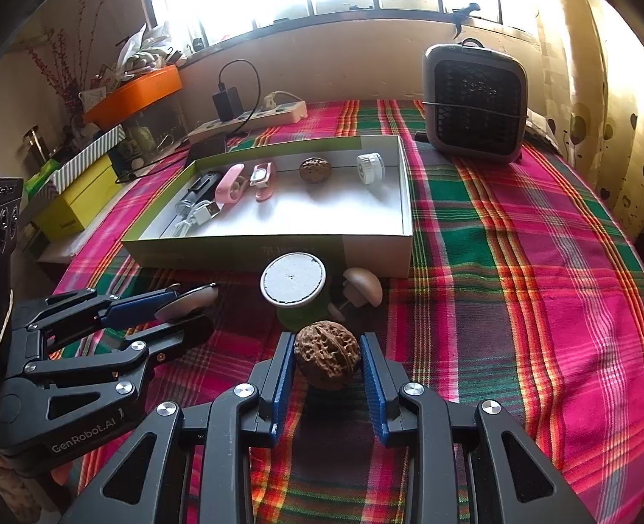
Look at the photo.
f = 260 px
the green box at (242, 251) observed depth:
6.3 inches
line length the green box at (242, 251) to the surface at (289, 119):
13.7 inches
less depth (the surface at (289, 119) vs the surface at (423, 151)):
the surface at (423, 151)
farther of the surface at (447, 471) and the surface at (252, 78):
the surface at (252, 78)
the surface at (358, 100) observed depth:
18.7 inches
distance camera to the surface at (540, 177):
8.4 inches
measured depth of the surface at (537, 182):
8.2 inches
